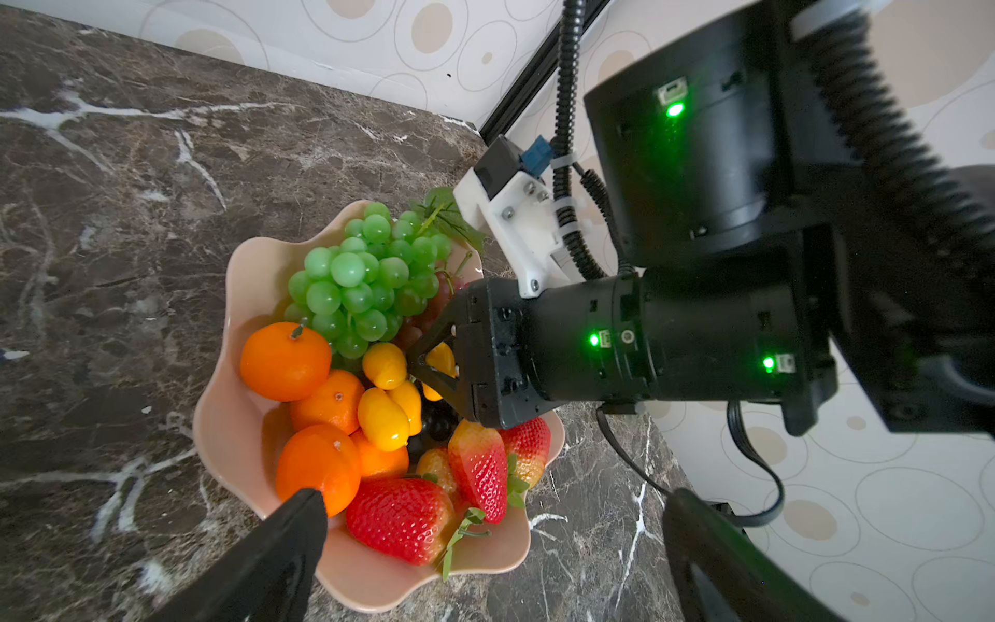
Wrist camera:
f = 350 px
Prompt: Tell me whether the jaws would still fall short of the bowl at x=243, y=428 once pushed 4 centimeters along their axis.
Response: Yes.

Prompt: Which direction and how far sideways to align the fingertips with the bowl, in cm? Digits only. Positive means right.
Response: -12.1

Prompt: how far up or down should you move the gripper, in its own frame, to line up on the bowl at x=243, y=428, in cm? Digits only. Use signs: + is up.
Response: -3.7

